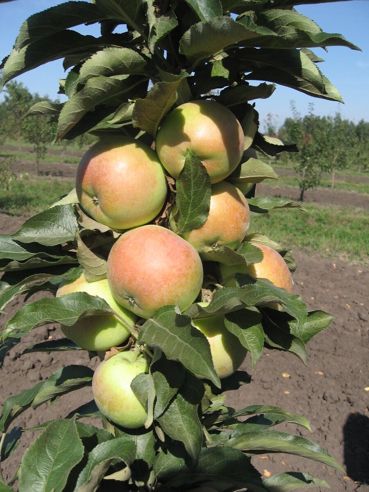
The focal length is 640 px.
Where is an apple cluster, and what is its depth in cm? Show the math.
Position in the image: (160, 248)
Edges: (123, 425), (194, 103)
Size in pixels = √((194 − 123)² + (425 − 103)²) = 330 px
Real size ≈ 26.5 cm
Distance from the camera = focal length × real size ÷ size in pixels = 640 × 26.5 ÷ 330 = 51.4 cm
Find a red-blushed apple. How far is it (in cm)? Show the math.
Position in the image: (153, 270)
Edges: (107, 263), (202, 278)
Size in pixels = √((202 − 107)² + (278 − 263)²) = 96 px
Real size ≈ 7.5 cm
Distance from the camera = focal length × real size ÷ size in pixels = 640 × 7.5 ÷ 96 = 50.0 cm
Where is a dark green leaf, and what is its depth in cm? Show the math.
Position in the image: (282, 445)
Edges: (231, 438), (341, 466)
Size in pixels = √((341 − 231)² + (466 − 438)²) = 114 px
Real size ≈ 10.2 cm
Distance from the camera = focal length × real size ÷ size in pixels = 640 × 10.2 ÷ 114 = 57.3 cm
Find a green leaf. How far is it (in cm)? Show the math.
Position in the image: (250, 299)
Edges: (186, 309), (300, 298)
Size in pixels = √((300 − 186)² + (309 − 298)²) = 115 px
Real size ≈ 8.7 cm
Distance from the camera = focal length × real size ÷ size in pixels = 640 × 8.7 ÷ 115 = 48.4 cm
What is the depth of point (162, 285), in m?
0.49
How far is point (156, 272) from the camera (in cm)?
49.1
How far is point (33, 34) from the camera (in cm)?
48.9
